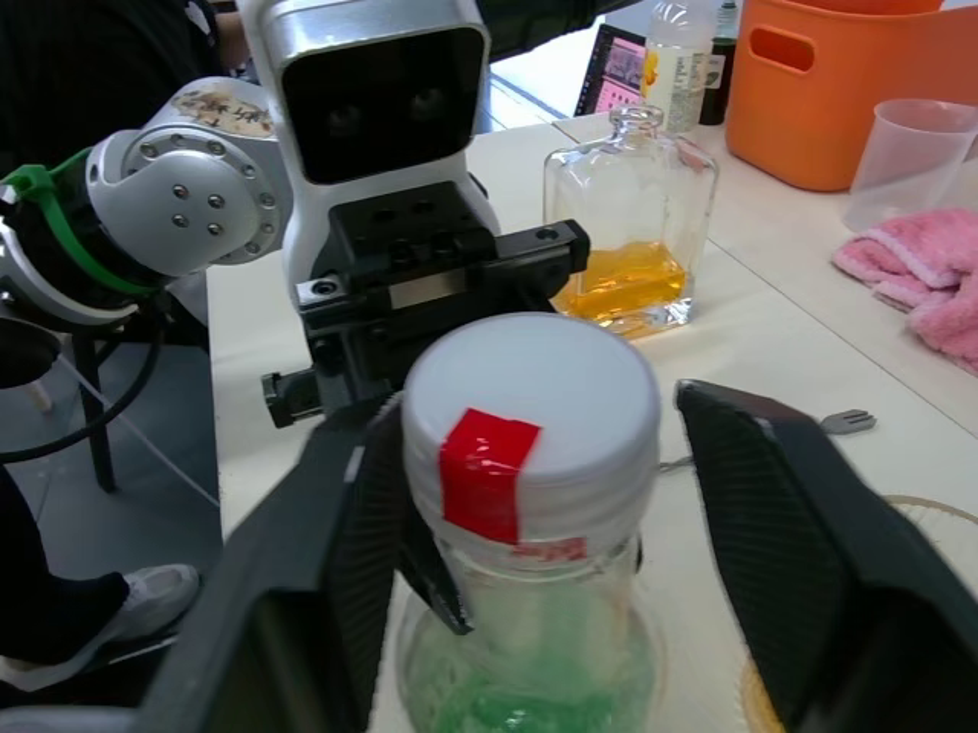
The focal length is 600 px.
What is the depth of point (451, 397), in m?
0.086
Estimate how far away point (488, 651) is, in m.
0.114
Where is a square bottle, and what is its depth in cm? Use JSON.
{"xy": [634, 229], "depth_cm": 34.6}
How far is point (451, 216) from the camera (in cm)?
15.2
